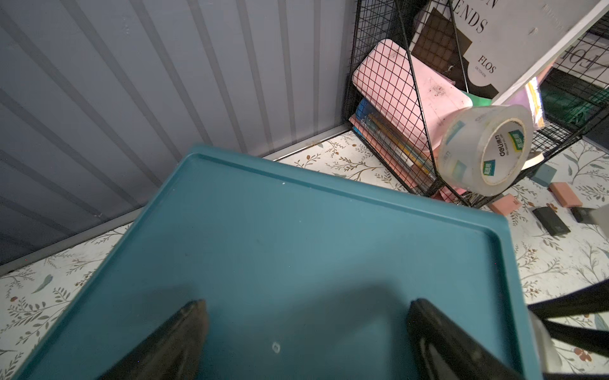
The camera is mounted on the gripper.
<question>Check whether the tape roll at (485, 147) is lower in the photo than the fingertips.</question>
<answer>No.</answer>
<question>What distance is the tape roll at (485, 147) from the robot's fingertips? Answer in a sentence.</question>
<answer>The tape roll at (485, 147) is located 28.4 cm from the end effector's fingertips.</answer>
